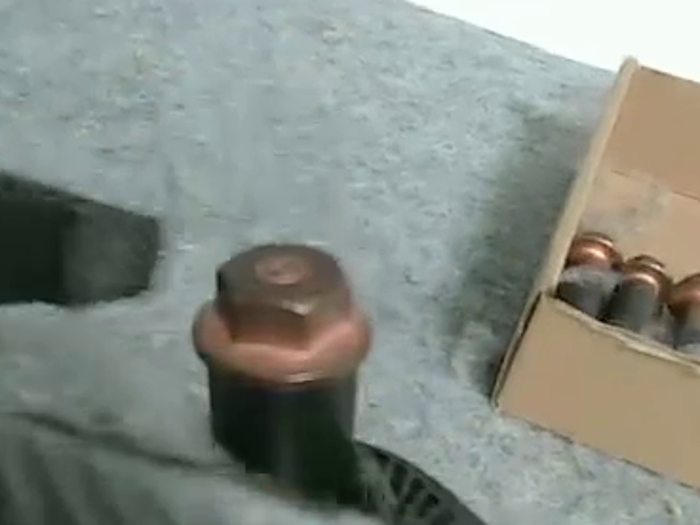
how far between the point at 670,453 and the point at 615,193
A) 0.141 m
B) 0.078 m
=> A
In the actual world, the point at 92,373 is how far from the point at 33,12?
A) 0.431 m
B) 0.118 m
C) 0.061 m
D) 0.225 m
=> D
If I'm looking through this camera, how far away is the point at 503,172?
A) 0.355 m
B) 0.635 m
C) 0.199 m
D) 0.111 m
=> A
What's the extra depth of the point at 204,94 beyond the point at 92,373?
A) 0.186 m
B) 0.125 m
=> B
Calculate the distance from the point at 16,82 to the point at 204,94.
A) 0.039 m
B) 0.075 m
=> B
Need depth of the point at 16,82 from the camera.
A) 0.347 m
B) 0.664 m
=> A
How far back from the lens is the point at 615,193?
A) 0.497 m
B) 0.252 m
C) 0.354 m
=> C
